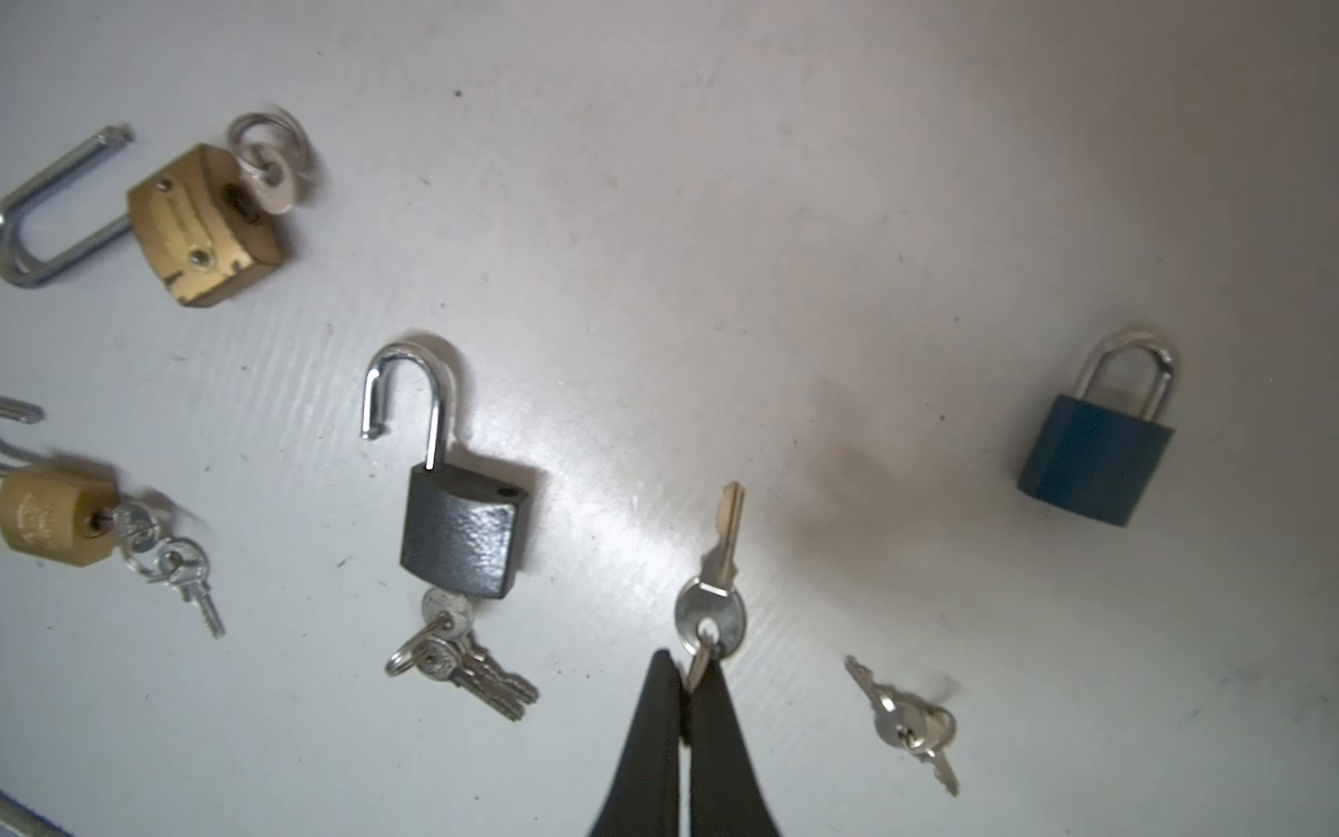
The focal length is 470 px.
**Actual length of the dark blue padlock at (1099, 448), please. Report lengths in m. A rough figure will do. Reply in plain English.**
Around 0.04 meters, longest side.

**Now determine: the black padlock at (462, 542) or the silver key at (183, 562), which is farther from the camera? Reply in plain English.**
The silver key is further.

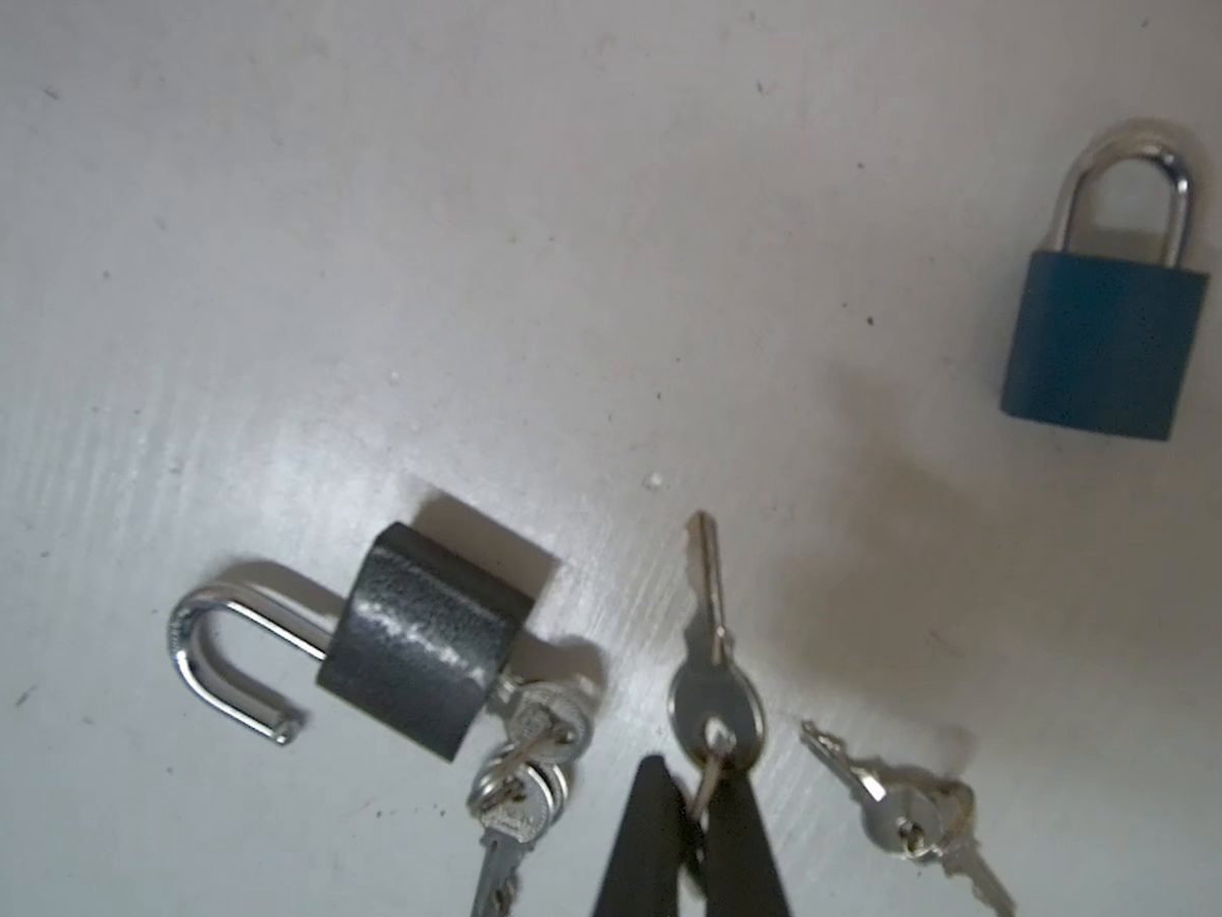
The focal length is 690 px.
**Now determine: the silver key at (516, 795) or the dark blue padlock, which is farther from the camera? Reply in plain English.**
The silver key is further.

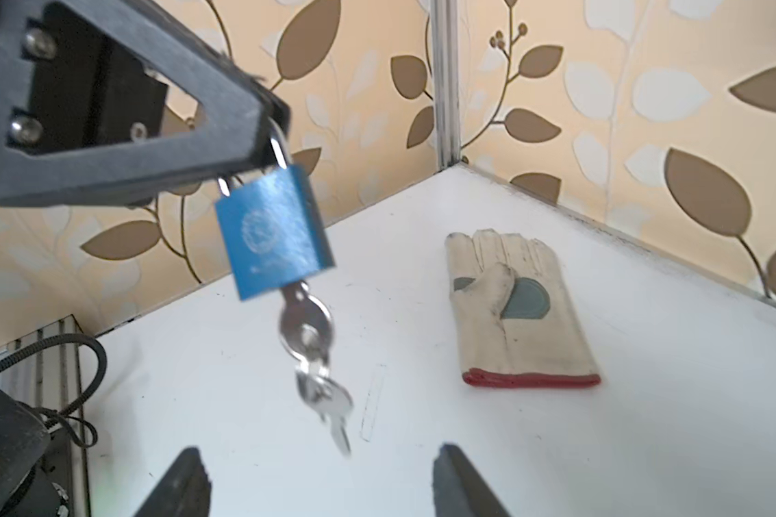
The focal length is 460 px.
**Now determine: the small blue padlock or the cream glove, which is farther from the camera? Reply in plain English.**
The cream glove is further.

